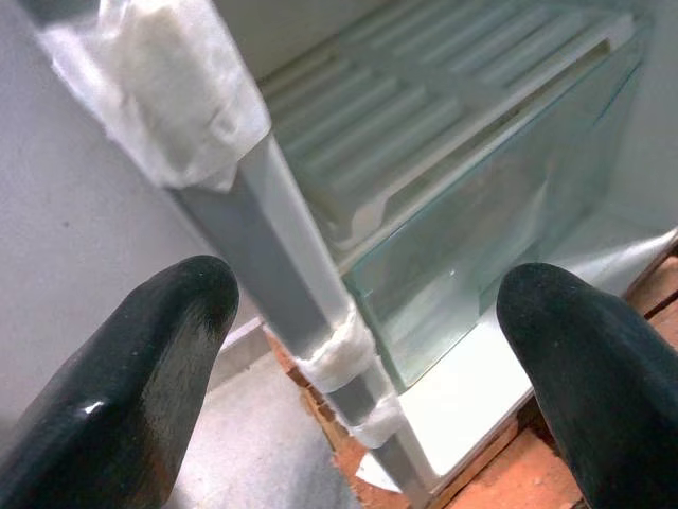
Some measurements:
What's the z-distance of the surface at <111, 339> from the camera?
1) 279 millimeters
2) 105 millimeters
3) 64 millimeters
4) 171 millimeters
3) 64 millimeters
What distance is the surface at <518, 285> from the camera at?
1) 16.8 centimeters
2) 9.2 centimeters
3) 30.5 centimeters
2) 9.2 centimeters
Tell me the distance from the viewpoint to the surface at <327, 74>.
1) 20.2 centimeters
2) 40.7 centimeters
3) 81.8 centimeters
2) 40.7 centimeters
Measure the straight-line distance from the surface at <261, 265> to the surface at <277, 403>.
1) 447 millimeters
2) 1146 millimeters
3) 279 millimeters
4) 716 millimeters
4) 716 millimeters
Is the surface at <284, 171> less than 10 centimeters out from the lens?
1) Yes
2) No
2) No
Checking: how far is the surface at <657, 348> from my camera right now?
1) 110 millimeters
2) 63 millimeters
2) 63 millimeters
